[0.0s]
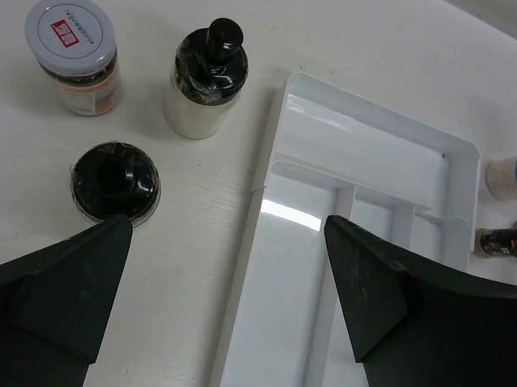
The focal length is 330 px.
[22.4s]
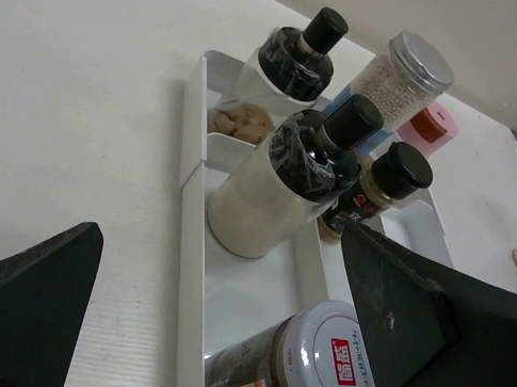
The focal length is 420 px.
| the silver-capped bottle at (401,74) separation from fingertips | 24 cm. |
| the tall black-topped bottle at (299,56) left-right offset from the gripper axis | Right by 5 cm. |
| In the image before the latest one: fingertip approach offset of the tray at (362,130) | 24 cm. |
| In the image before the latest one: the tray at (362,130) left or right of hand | Right. |
